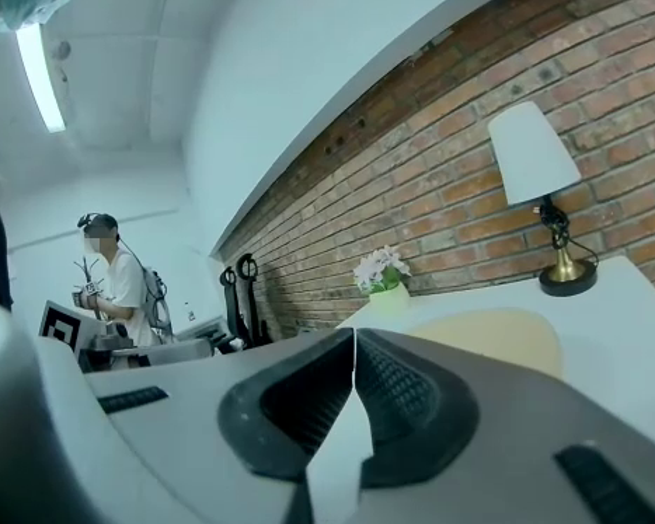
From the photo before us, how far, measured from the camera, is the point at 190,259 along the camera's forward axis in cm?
244.3

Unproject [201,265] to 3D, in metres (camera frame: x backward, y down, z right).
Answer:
(-2.500, 0.080, -1.581)

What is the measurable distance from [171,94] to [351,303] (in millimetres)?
2890

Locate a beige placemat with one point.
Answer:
(501, 338)

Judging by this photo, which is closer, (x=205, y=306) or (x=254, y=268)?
(x=254, y=268)

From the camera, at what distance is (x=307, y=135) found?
0.702 m

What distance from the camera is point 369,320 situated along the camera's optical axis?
0.677 meters

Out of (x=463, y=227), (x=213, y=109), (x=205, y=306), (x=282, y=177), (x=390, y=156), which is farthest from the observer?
(x=205, y=306)

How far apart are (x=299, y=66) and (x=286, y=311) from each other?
1456 mm

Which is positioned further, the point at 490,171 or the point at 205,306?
the point at 205,306

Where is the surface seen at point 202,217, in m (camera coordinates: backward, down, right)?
(-2.236, -0.466, -1.443)

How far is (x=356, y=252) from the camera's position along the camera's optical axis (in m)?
0.841

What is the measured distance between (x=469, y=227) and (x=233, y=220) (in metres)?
1.498

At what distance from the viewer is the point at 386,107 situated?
0.538 meters

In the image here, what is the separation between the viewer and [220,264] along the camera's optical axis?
8.598 feet

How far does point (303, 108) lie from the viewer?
0.612 metres

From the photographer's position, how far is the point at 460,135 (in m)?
0.420

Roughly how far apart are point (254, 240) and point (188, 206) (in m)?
1.722
